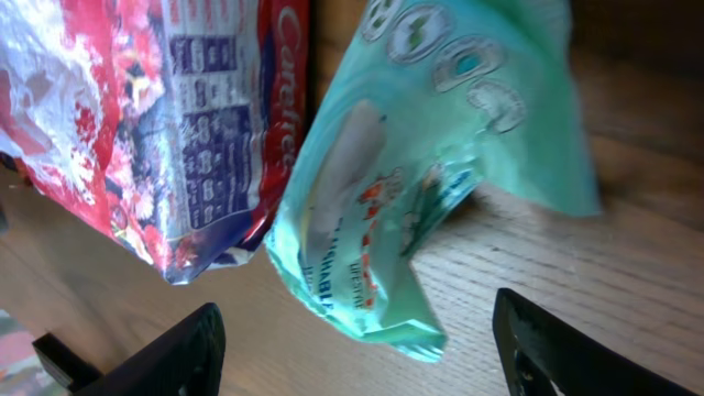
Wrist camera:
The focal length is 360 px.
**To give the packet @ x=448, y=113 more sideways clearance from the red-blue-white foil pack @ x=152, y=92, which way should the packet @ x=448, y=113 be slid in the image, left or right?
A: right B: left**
A

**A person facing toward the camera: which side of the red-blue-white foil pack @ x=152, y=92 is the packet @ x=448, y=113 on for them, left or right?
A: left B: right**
A

